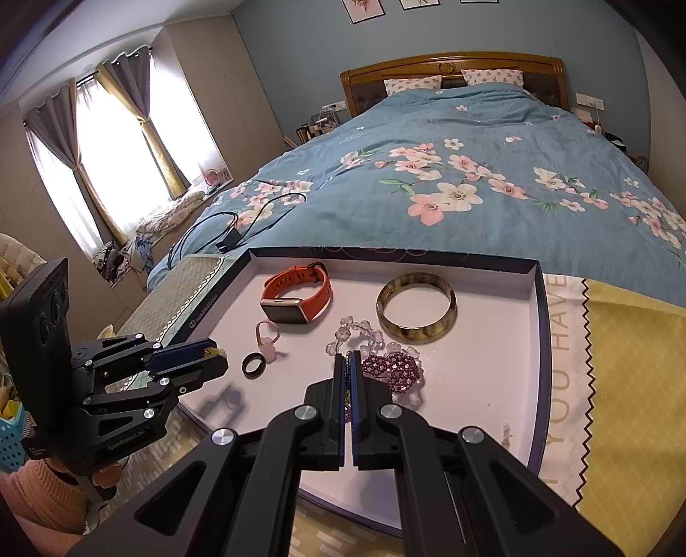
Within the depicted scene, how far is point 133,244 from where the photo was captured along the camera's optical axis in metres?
1.546

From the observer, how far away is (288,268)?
28.2 centimetres

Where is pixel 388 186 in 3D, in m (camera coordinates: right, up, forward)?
(0.084, 0.211, 0.466)

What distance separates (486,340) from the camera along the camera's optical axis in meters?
0.161

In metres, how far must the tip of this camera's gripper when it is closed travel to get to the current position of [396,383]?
0.036

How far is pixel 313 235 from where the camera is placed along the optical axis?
1.502 ft

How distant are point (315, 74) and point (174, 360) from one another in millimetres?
2638

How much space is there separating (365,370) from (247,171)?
2611 mm

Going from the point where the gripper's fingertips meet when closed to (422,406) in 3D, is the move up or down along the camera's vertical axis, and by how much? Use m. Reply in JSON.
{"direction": "down", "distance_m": 0.030}

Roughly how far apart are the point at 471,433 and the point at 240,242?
70.7 centimetres

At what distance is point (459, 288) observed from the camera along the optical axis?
19.6 cm

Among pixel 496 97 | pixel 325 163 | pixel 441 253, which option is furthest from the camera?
pixel 496 97

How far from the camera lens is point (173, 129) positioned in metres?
1.711

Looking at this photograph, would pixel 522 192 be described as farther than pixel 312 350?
Yes

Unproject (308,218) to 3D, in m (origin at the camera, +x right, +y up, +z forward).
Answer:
(-0.069, 0.150, 0.487)

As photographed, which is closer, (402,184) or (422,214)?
(422,214)

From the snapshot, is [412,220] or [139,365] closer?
[139,365]

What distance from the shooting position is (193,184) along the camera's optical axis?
6.877ft

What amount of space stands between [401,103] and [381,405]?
1.852 m

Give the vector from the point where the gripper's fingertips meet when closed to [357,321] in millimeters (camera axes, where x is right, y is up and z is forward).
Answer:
(9, 17, 79)

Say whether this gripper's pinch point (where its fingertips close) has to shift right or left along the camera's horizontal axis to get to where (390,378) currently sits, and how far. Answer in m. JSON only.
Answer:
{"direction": "right", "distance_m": 0.027}

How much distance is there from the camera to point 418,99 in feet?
4.254

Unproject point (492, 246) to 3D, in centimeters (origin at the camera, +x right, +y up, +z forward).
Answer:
(20.8, 7.1, 32.2)

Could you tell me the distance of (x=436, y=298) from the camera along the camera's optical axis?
7.83 inches

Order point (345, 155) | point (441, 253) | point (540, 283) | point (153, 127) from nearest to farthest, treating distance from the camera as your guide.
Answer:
point (540, 283)
point (441, 253)
point (345, 155)
point (153, 127)

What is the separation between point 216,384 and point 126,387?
6.75 inches

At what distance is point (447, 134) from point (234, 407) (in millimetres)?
883
